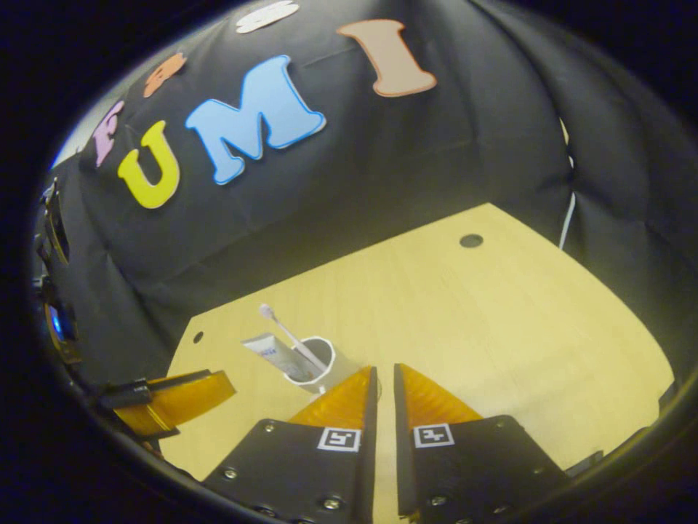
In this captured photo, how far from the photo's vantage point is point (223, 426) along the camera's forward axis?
0.31 m

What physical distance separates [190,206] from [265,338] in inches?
23.87

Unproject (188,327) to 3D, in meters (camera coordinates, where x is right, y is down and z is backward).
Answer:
(-0.677, 0.283, -0.794)

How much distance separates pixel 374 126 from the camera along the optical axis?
1.479 feet

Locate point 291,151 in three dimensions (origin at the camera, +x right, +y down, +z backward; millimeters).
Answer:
(-138, -292, -491)

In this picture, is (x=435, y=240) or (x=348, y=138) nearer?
(x=348, y=138)

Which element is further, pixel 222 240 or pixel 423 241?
pixel 222 240

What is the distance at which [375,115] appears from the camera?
0.43m

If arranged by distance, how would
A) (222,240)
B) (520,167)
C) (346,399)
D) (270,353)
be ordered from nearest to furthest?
(346,399)
(270,353)
(520,167)
(222,240)

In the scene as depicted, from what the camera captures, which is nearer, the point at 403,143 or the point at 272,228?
the point at 403,143

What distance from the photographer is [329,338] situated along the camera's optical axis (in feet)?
1.35

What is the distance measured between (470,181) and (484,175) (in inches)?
1.78

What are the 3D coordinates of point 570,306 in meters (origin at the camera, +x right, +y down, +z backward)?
(0.325, 0.064, -0.235)

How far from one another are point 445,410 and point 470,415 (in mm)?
12

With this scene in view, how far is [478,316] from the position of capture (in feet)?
1.03

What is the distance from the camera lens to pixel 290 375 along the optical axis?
23.4cm

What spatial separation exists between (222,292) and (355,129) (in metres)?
0.72

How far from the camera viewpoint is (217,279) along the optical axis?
747mm

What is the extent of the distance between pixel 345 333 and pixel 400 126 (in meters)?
0.50

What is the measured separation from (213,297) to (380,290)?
2.226 ft

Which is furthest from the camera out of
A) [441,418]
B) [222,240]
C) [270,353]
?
[222,240]

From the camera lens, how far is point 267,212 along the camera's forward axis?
592 millimetres

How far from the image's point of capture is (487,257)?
0.41 m
